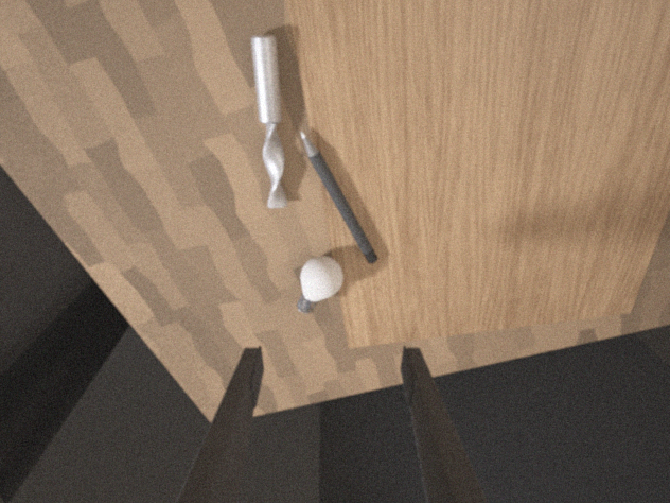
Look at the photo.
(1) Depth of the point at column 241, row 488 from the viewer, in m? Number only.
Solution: 1.556
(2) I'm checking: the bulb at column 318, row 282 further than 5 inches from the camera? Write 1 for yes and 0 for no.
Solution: 1
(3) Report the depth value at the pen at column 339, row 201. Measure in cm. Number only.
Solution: 20.2
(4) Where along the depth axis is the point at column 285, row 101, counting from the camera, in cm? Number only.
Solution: 18.2
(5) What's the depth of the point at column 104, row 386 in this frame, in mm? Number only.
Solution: 1193
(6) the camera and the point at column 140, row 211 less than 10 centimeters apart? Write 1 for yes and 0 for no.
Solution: 0
